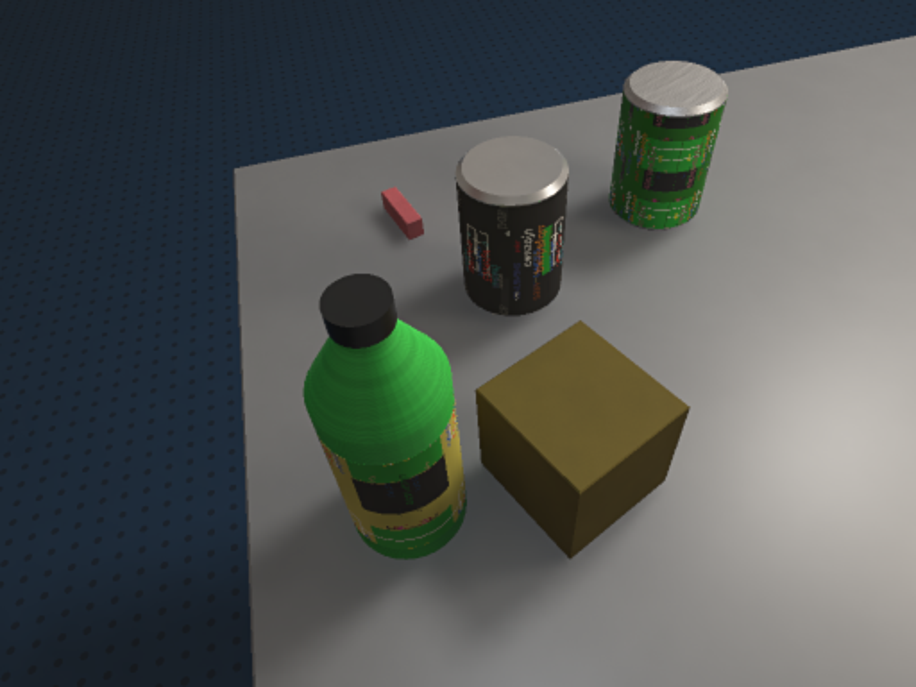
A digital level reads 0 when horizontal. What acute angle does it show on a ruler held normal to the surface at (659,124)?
0 deg

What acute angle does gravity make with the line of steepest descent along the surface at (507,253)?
0 deg

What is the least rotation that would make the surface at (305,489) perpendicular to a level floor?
90 deg

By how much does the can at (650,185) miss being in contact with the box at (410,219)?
15.9 cm

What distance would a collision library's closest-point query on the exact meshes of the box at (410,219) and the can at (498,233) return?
5.9 cm

